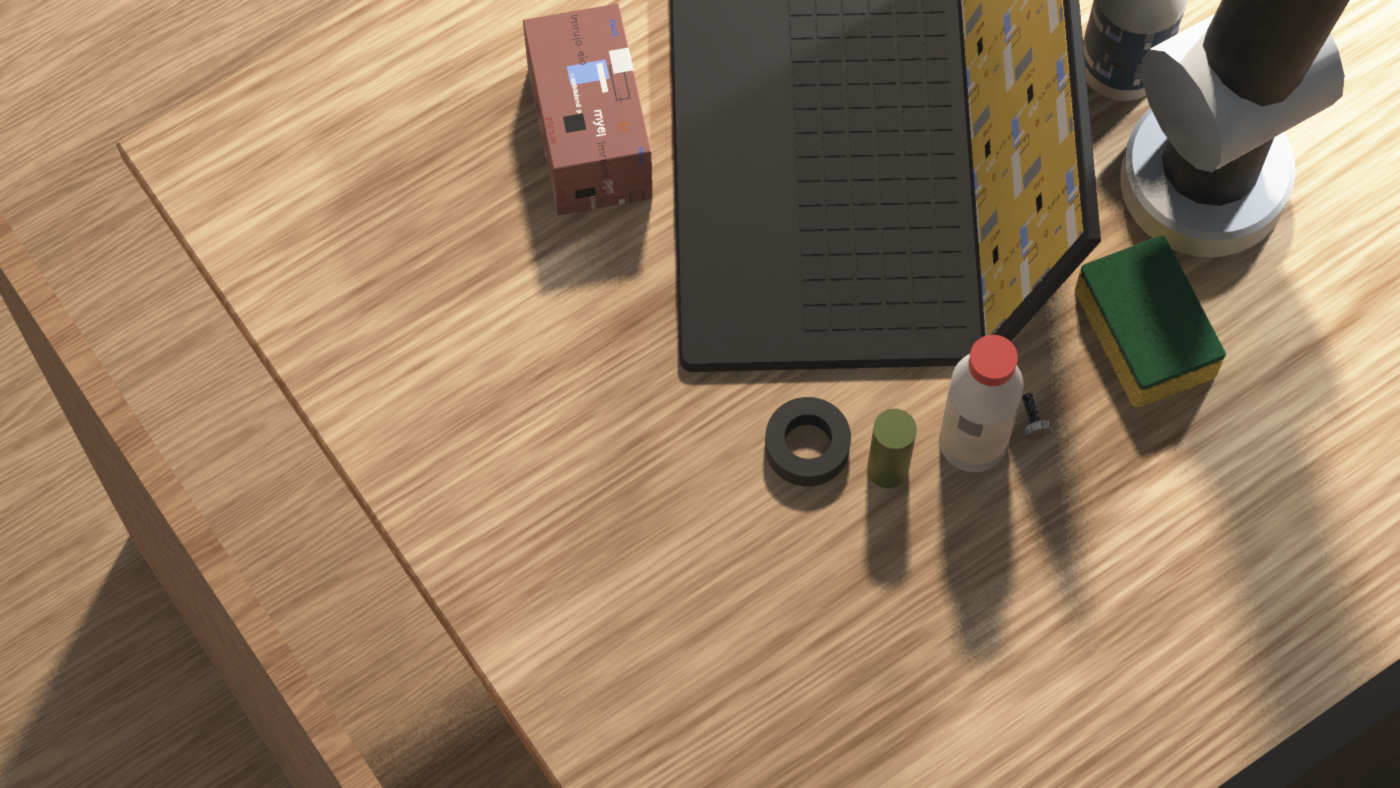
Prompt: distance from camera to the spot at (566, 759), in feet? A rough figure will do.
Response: around 6 ft

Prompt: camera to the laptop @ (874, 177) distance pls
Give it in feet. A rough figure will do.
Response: around 7 ft

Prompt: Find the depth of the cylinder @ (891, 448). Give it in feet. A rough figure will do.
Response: around 6 ft

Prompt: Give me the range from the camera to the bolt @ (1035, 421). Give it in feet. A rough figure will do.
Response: around 6 ft

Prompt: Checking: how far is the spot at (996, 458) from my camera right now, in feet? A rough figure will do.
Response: around 6 ft

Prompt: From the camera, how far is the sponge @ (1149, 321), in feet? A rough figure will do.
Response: around 6 ft

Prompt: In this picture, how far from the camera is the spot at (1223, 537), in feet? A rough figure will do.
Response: around 6 ft

